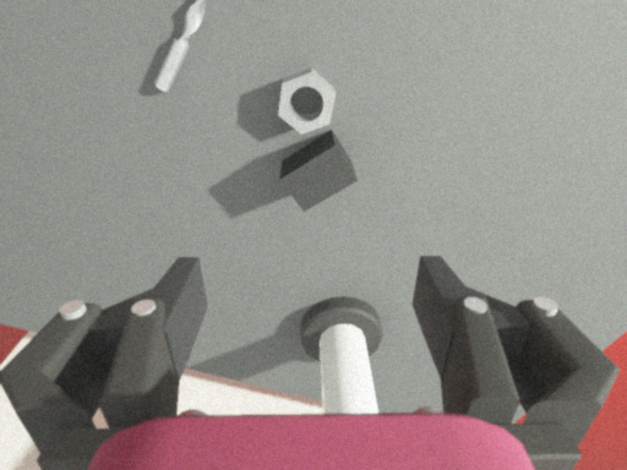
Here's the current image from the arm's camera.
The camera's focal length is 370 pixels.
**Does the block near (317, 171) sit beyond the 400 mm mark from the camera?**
no

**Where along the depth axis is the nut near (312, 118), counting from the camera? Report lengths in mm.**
around 283 mm

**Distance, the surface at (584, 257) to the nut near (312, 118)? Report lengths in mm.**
around 311 mm

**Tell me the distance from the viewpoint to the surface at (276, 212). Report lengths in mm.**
around 342 mm

